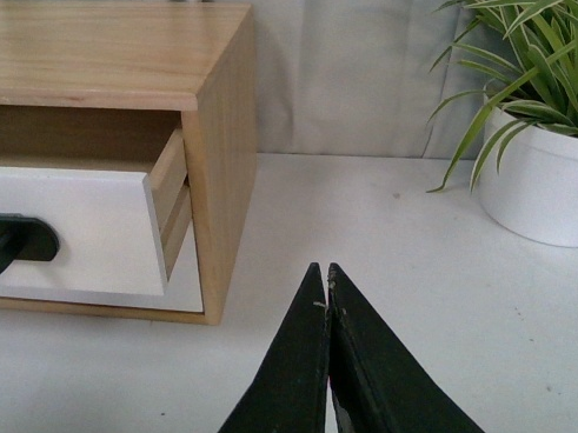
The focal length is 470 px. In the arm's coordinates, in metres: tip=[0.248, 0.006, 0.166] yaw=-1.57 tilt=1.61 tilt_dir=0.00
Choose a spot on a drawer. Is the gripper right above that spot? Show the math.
Drawer: at (86, 221)
Where the gripper would land: below the image
Error right in the image ≈ -0.105 m
Error up in the image ≈ 0.121 m
Image right, in the arm's axes = (cos(yaw), sin(yaw)) = (cos(-1.57), sin(-1.57)) = (0.001, -1.000)
Image up, in the arm's axes = (-sin(yaw), cos(yaw)) = (1.000, 0.001)
Move = error right × image right + error up × image up = -0.105 × (0.001, -1.000) + 0.121 × (1.000, 0.001) = (0.121, 0.105) m
Goal = tip + move = (0.248, 0.006) + (0.121, 0.105) = (0.369, 0.111) m
Length of the move = √(0.121² + 0.105²) = 0.160 m
Lined up (within 0.02 m)? 0.160 ≥ 0.02, so no
